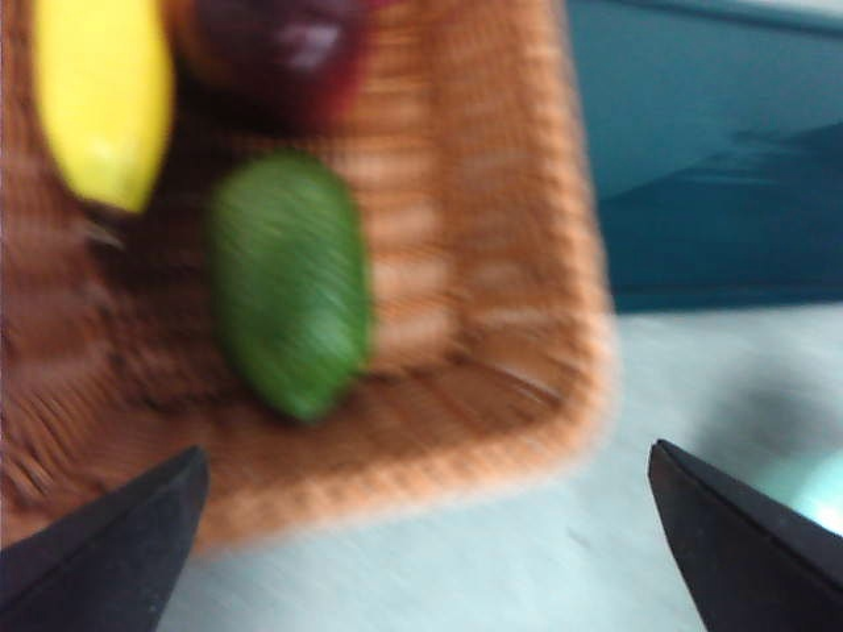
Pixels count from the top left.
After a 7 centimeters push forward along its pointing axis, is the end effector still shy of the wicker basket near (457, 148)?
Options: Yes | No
Yes

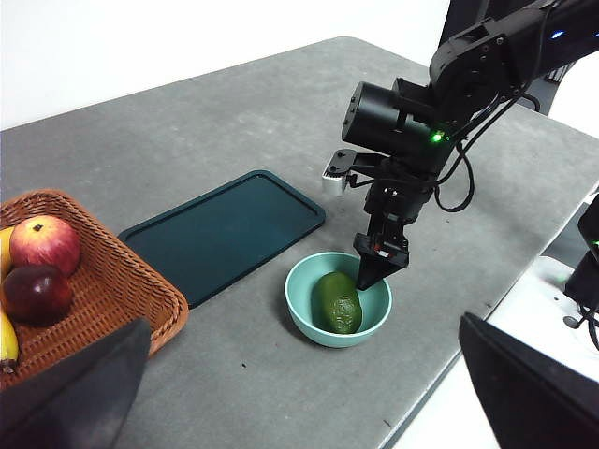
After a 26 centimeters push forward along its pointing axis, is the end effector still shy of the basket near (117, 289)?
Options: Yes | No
Yes

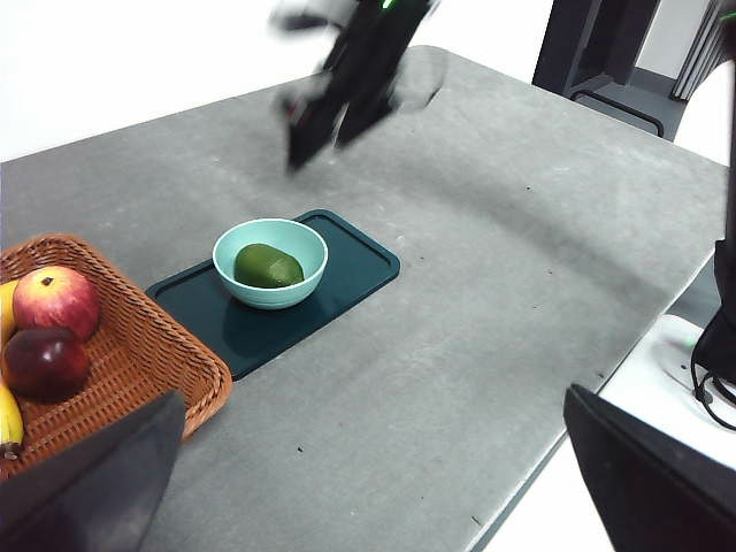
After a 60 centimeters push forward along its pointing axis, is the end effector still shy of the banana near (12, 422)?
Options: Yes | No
No

